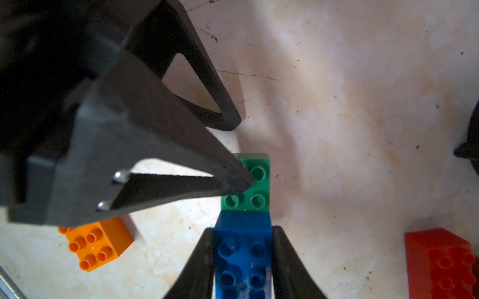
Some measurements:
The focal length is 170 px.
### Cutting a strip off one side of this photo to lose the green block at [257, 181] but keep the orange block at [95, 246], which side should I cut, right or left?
Right.

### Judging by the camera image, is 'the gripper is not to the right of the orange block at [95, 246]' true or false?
False.

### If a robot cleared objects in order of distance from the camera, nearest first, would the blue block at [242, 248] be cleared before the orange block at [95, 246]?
Yes.

